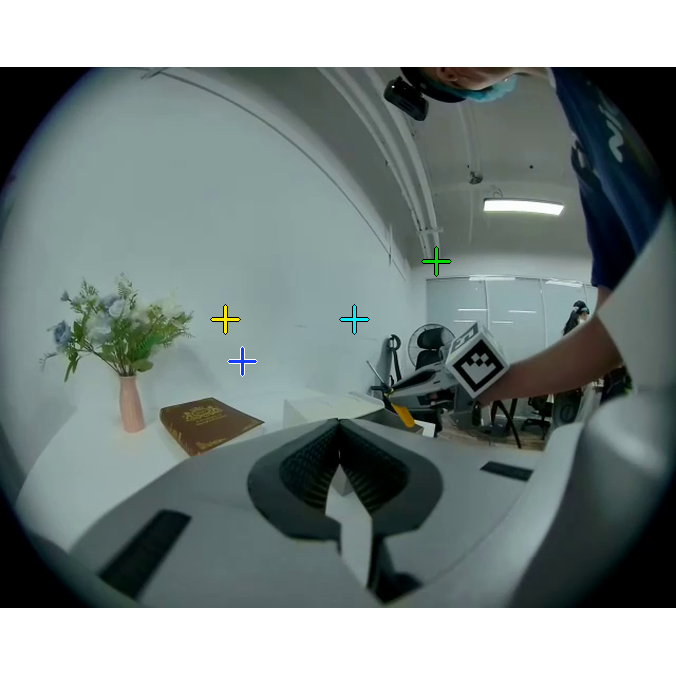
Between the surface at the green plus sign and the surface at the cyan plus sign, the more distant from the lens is the surface at the green plus sign.
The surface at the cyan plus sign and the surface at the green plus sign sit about 2.76m from each other.
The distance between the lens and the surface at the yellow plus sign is 0.48m.
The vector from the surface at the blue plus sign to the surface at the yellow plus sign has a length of 0.17m.
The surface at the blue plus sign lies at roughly 0.54m from the camera.
